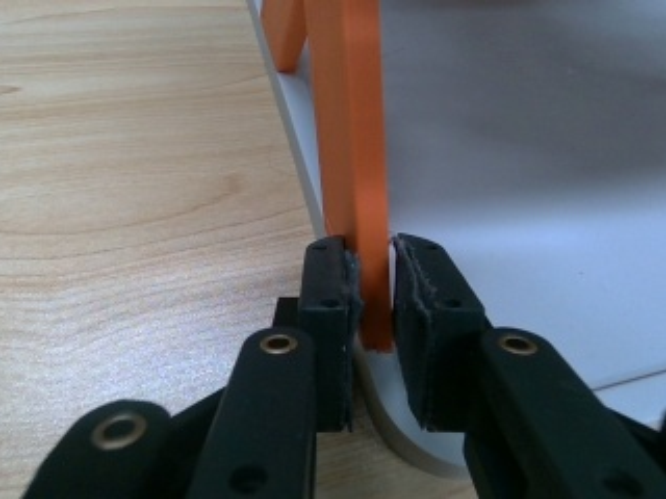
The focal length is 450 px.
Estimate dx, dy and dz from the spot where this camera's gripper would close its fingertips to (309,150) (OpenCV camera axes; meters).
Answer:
(-0.016, -0.039, 0.029)

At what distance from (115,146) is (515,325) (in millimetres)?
134

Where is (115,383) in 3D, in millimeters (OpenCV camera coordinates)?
(-51, 32, 106)

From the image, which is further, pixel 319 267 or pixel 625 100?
pixel 625 100

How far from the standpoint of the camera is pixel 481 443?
0.068 m

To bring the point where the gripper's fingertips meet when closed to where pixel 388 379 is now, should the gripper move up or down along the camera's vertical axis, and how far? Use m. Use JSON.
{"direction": "down", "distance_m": 0.018}

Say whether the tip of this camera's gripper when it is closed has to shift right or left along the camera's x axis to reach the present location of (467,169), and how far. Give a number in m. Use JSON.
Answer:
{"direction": "right", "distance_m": 0.034}

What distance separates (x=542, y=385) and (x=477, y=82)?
148 millimetres

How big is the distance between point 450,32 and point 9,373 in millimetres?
201

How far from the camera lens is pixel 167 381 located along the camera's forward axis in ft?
0.351

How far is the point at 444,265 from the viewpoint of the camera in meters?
0.083

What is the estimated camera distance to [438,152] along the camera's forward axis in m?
0.148

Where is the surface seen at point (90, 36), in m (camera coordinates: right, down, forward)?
(-0.101, -0.089, 0.186)

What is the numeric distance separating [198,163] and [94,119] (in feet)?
0.143

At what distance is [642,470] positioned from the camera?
47mm

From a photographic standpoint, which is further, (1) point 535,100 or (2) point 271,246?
(1) point 535,100

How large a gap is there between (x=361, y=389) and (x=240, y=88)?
12.6cm

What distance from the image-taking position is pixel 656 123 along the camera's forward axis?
0.172 metres

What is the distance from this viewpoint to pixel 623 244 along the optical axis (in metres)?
0.135

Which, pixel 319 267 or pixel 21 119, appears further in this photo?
pixel 21 119

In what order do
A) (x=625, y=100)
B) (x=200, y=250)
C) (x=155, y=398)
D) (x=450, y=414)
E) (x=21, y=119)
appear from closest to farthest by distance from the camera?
(x=450, y=414)
(x=155, y=398)
(x=200, y=250)
(x=21, y=119)
(x=625, y=100)

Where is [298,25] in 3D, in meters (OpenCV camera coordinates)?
(-0.010, -0.067, 0.135)

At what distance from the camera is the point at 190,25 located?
19.7 centimetres

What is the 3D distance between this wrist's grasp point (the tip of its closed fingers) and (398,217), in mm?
21

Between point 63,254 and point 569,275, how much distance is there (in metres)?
0.135

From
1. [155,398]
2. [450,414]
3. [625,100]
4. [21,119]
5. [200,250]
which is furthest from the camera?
[625,100]

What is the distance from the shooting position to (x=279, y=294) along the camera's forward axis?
0.124 m
